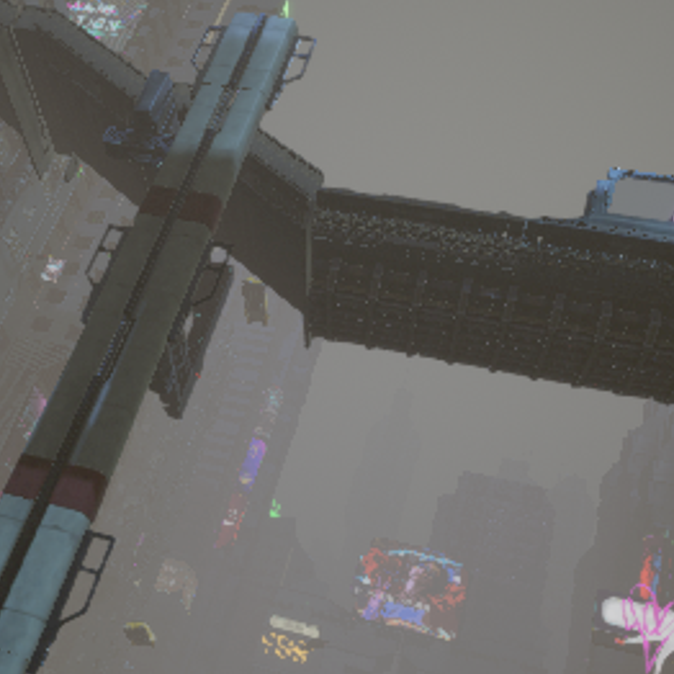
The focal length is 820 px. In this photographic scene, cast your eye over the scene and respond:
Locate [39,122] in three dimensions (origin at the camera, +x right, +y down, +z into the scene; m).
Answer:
(-12.05, -8.16, 34.01)

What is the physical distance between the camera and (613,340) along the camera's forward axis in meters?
24.5

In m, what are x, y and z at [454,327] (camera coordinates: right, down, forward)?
(3.32, 0.03, 25.50)

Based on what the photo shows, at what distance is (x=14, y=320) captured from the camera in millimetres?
64102

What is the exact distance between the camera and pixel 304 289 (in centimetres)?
2684

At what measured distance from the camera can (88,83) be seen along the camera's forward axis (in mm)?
29361

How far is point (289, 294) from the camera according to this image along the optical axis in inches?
1140

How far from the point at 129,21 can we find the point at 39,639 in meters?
75.8

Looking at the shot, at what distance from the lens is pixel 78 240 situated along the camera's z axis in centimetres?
7123

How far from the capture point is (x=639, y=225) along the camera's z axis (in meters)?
25.0

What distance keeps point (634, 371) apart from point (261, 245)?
12348 mm

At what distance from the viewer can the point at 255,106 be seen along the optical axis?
2622cm

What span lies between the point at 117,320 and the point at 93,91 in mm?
11440

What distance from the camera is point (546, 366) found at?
2567cm

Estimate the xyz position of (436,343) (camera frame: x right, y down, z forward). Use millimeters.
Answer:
(2879, 490, 26134)
